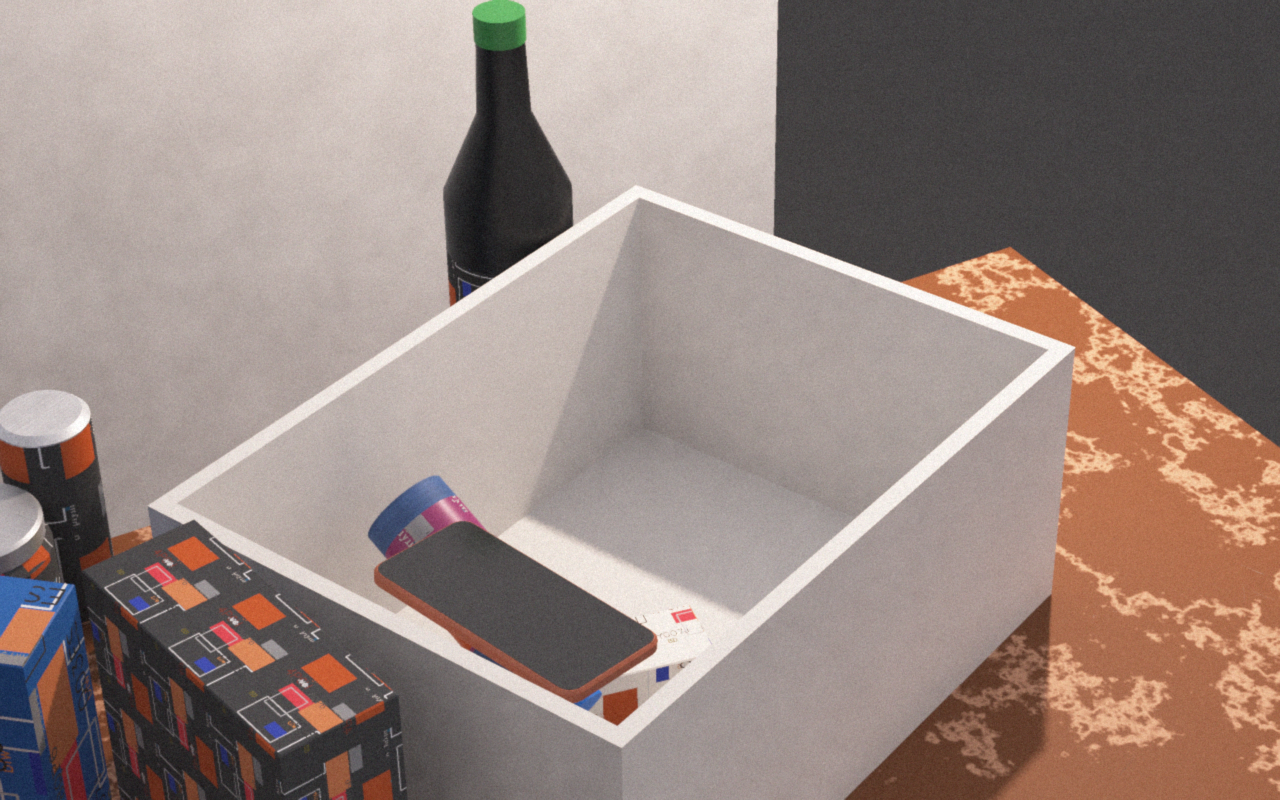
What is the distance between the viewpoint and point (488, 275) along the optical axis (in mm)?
1509

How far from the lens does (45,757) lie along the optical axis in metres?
1.261

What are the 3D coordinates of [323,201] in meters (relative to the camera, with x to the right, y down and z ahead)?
(-0.234, -0.147, 1.910)

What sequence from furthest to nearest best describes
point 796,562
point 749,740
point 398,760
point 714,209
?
point 714,209 → point 796,562 → point 749,740 → point 398,760

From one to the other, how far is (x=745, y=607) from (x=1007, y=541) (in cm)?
16.2

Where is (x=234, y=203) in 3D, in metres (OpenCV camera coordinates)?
(-0.293, -0.142, 1.872)

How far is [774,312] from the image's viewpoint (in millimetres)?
1515

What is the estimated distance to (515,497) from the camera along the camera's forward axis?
154.3cm

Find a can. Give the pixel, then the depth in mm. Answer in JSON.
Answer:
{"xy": [59, 477], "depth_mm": 1420}

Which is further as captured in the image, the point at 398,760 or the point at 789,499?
the point at 789,499

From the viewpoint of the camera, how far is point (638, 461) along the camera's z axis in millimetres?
1604

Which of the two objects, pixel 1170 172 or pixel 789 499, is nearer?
pixel 789 499

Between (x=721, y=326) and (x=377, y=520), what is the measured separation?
0.284 m

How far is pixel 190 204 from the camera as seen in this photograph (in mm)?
1854

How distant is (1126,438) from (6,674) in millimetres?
731

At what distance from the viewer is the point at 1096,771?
137.1 centimetres

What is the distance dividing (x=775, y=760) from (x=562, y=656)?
11.7 cm

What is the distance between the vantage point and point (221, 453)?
77.84 inches
